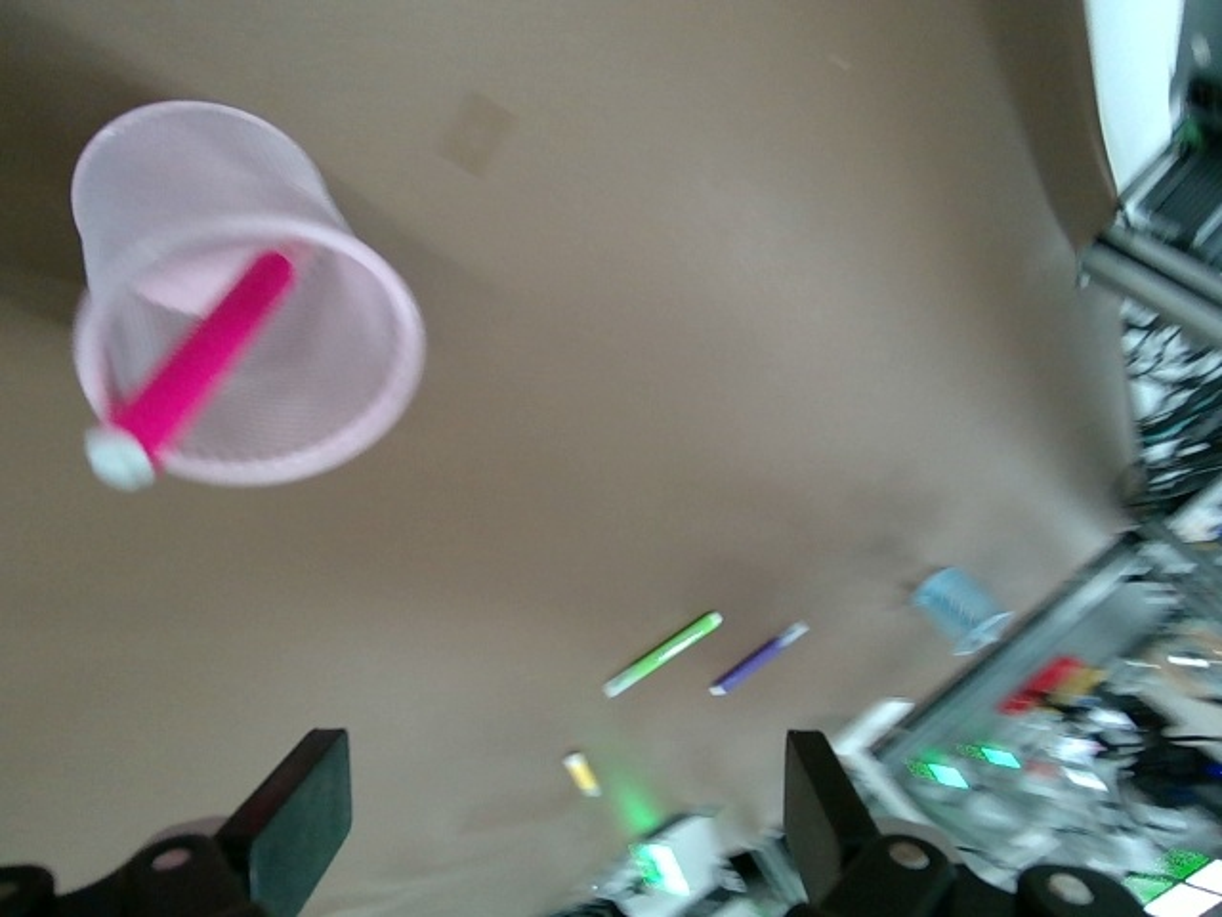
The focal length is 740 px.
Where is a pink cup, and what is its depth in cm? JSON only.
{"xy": [356, 249], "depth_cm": 20.7}
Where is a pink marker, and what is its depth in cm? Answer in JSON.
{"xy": [201, 363], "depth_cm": 21.9}
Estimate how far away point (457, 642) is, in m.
0.548
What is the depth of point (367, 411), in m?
0.253
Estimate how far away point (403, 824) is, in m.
0.712
